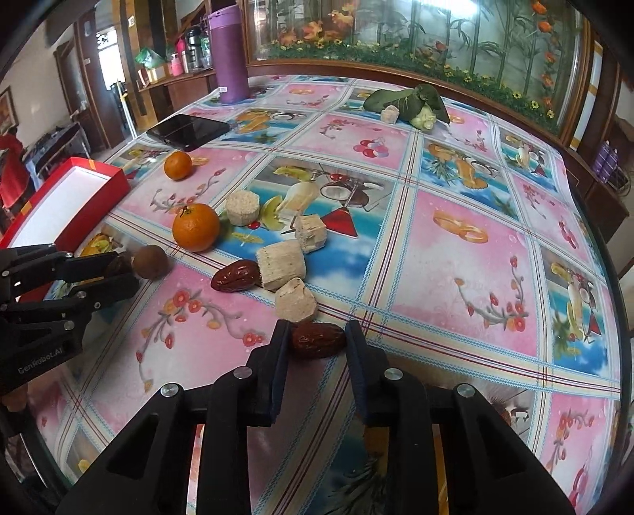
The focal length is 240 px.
> Out of the surface at (139, 266) and the date at (318, 340), which is closer in?
In this photo, of the surface at (139, 266) and the date at (318, 340), the one closer to the camera is the date at (318, 340).
> In three-dimensional space, how far apart are the date at (318, 340) and the pale chunk at (280, 264)? Roughly is fine.
Going straight from the date at (318, 340) to the pale chunk at (280, 264) covers 4 centimetres.
> Depth-wise, which is further back, the surface at (434, 367) or the surface at (429, 277)?
Between the surface at (434, 367) and the surface at (429, 277), the greater distance from the camera belongs to the surface at (429, 277).
> Please give distance of the surface at (139, 266) from the surface at (429, 277). Roughly is fine.
Taking depth into account, the surface at (139, 266) and the surface at (429, 277) are 19 centimetres apart.
> Work out how far the pale chunk at (280, 264) is from the camera's viewpoint. Roughly is fine.
The pale chunk at (280, 264) has a depth from the camera of 13 centimetres.
> How far is the surface at (151, 218) from me, looking through this camera? Roughly is fine.
The distance between the lens and the surface at (151, 218) is 19 centimetres.
> Tell me the distance between the surface at (235, 310) and the surface at (151, 218). Roughly is fine.
distance from the surface at (235, 310) to the surface at (151, 218) is roughly 14 centimetres
